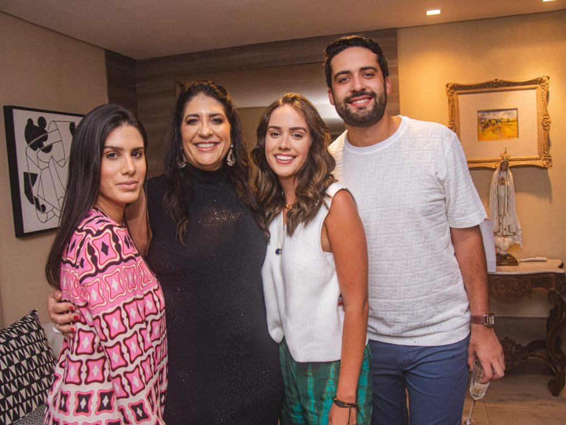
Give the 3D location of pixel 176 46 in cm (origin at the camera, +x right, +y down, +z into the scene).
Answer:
(-96, -149, 421)

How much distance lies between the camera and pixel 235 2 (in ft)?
10.1

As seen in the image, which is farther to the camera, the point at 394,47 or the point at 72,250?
the point at 394,47

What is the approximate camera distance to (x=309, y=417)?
1.43 meters

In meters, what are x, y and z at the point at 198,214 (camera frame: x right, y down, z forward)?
(-0.27, 0.01, 1.48)

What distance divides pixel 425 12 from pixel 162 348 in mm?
3259

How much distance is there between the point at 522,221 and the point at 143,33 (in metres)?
3.45

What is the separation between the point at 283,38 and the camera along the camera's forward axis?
4.14 meters

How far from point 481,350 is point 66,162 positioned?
3134 millimetres

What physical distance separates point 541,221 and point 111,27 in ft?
12.2

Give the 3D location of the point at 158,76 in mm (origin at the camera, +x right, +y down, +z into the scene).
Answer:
(-1237, -1348, 4613)

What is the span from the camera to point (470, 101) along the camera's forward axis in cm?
392

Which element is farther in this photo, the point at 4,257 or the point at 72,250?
the point at 4,257

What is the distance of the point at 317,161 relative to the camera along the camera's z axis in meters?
1.51

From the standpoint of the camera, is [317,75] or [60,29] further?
[317,75]

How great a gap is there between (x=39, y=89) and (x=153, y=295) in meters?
2.90

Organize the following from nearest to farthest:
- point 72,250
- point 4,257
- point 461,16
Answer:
point 72,250
point 4,257
point 461,16

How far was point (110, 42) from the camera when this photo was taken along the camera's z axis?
12.8 ft

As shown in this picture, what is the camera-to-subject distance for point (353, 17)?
3594 millimetres

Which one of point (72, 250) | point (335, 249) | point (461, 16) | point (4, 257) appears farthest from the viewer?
point (461, 16)

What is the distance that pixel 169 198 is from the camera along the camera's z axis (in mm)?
1488

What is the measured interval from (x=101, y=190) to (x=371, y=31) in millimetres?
3374

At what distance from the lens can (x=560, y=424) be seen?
3076mm
